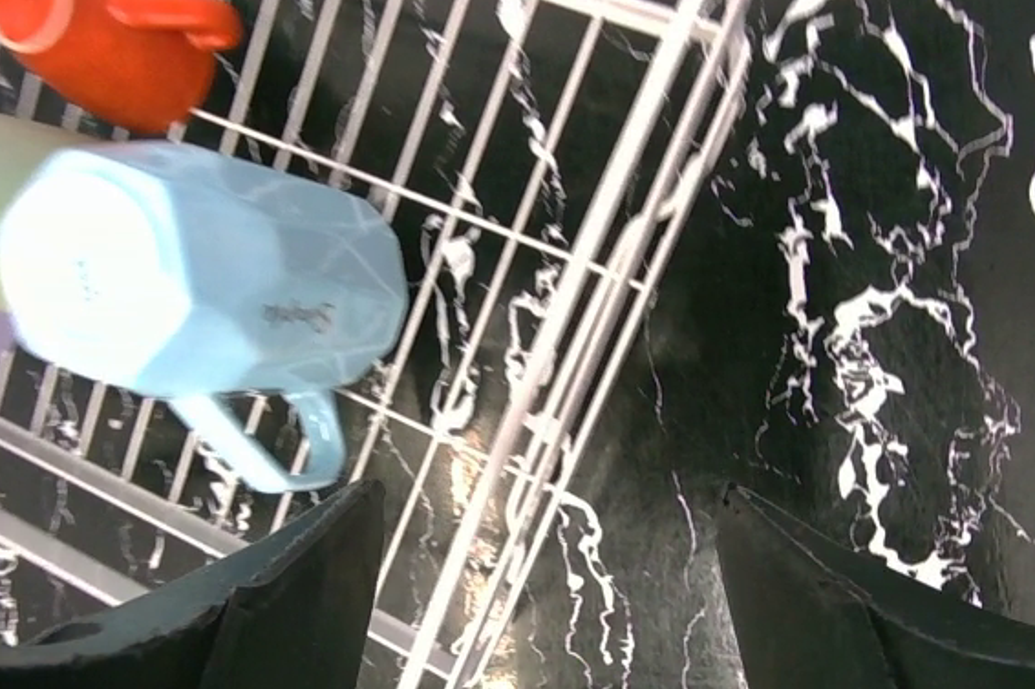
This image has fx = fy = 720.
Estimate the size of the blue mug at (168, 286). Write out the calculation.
Actual size: about 12.1 cm
Edge pixels: (0, 216), (368, 369)
Size in pixels = sqrt((368 - 0)^2 + (369 - 216)^2) = 399 px
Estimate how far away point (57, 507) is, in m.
0.391
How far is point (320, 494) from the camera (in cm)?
35.1
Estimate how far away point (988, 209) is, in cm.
27.3
